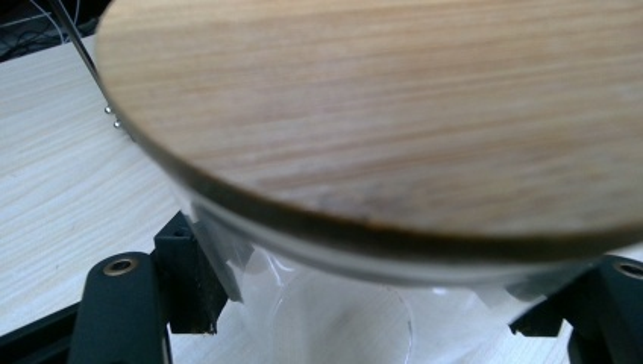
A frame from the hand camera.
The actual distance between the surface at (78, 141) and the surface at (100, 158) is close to 3.6cm.
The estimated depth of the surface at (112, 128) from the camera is 28.1cm.
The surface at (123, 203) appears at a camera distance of 22.5cm.
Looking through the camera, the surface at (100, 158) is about 25.5cm away.
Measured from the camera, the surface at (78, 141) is 27.0cm away.
